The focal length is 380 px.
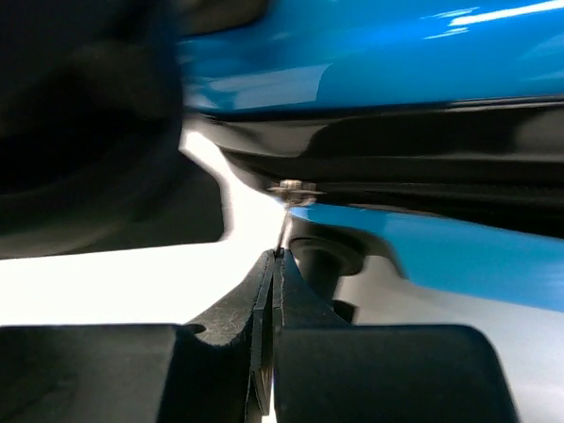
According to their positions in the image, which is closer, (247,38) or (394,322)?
(247,38)

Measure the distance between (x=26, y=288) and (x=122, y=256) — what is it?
0.154 m

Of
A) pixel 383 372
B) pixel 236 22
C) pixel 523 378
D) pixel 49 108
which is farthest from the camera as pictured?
pixel 523 378

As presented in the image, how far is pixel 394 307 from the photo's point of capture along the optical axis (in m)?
0.205

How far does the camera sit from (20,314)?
402 mm

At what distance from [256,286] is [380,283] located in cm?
12.9

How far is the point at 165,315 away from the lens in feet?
0.961

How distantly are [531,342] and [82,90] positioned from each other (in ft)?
0.641

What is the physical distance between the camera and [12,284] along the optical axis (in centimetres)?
44.8

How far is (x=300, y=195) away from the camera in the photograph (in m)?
0.152

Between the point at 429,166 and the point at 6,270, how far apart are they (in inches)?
21.48

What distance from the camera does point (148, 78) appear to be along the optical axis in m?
0.073

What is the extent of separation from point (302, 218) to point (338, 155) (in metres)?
0.045

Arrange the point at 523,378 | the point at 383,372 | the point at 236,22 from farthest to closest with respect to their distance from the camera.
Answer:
the point at 523,378
the point at 236,22
the point at 383,372

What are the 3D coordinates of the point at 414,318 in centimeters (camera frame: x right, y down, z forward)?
(7.1, 5.7, 19.7)

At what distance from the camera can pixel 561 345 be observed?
0.158 m

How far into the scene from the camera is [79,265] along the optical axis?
0.395 meters

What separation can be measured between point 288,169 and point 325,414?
11.9cm

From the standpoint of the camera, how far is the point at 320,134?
0.400 feet

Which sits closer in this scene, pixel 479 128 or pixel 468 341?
pixel 468 341

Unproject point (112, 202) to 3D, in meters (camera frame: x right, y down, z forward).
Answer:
(-0.035, -0.002, 0.078)

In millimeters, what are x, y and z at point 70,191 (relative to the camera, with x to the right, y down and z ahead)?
(-42, -4, 74)
